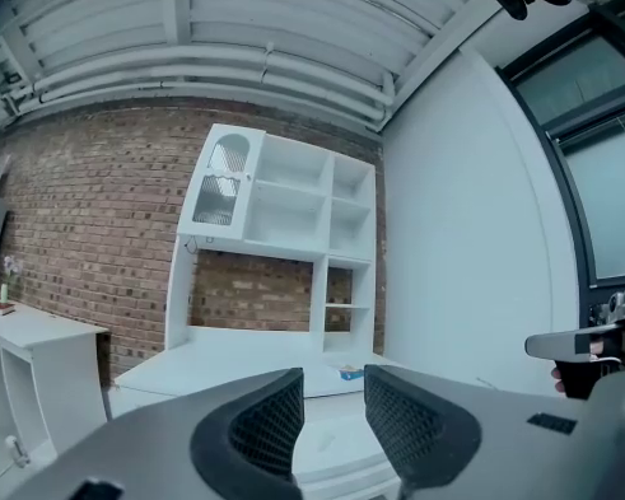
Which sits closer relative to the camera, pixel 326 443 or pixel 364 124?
pixel 326 443

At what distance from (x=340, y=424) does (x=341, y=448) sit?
0.357ft

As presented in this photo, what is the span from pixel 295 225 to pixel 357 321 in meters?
0.678

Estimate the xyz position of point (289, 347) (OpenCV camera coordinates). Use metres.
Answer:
(-0.126, 0.500, 0.906)

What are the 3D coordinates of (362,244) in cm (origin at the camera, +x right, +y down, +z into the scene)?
(29.8, -3.4, 113.6)

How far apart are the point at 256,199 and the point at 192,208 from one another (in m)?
0.369

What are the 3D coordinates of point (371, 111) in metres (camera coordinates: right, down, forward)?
(0.436, -1.123, 1.353)

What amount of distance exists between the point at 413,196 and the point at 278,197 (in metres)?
0.896

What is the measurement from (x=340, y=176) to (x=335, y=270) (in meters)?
0.646

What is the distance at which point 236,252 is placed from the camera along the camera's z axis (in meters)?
1.052

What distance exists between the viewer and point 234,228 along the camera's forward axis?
82.9 centimetres

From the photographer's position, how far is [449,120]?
93.9 centimetres

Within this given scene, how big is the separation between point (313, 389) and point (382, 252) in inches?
45.98

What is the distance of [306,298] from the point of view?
115.5cm

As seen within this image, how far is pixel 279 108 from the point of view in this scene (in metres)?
1.451

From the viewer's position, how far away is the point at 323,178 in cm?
113.6

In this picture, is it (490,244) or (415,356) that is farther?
(415,356)

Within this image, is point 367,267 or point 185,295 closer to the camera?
point 185,295

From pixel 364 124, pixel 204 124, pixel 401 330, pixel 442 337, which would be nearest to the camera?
pixel 442 337

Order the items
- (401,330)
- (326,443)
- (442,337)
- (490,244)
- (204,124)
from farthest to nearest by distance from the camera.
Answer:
(204,124) > (401,330) > (442,337) > (490,244) > (326,443)

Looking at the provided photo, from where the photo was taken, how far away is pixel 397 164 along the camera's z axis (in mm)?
1442

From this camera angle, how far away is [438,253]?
94.6 centimetres

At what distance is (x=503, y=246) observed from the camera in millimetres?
597
